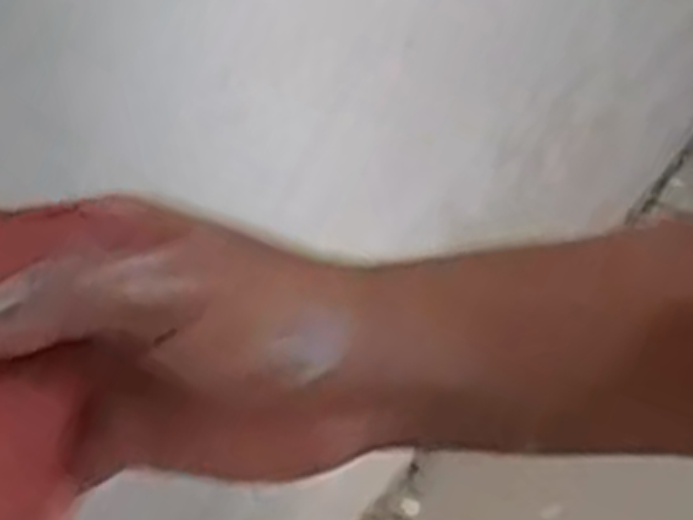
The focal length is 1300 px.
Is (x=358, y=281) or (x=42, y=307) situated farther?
(x=358, y=281)

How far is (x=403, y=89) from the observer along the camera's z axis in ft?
4.157

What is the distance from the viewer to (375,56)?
1.229 meters

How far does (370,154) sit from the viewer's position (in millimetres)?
1313

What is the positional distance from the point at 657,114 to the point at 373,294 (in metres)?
1.633

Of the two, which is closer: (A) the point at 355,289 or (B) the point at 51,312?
(B) the point at 51,312

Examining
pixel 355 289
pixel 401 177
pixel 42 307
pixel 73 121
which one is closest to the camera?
pixel 42 307

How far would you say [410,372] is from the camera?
0.358 m

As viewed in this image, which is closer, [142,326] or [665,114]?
[142,326]

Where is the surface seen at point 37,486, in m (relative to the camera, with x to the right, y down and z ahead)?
(-0.080, 0.058, 0.333)

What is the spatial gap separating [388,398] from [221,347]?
54 millimetres

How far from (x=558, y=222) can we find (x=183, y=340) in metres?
1.371

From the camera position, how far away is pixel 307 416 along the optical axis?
0.353 metres

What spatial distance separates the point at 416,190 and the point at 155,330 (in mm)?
1066

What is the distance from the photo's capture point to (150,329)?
0.328 m

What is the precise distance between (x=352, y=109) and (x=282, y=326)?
94.3 centimetres

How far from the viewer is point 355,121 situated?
4.186ft

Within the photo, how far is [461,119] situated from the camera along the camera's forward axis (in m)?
1.340

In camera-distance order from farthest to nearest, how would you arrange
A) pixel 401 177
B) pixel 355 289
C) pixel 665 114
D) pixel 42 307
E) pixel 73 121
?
pixel 665 114 > pixel 401 177 > pixel 73 121 > pixel 355 289 > pixel 42 307

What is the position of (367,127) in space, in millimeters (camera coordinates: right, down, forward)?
(20, -131, 1287)

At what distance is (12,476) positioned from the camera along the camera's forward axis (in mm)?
330

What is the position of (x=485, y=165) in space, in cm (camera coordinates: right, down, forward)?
(15.2, -10.3, 142.5)

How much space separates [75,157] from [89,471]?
447 mm
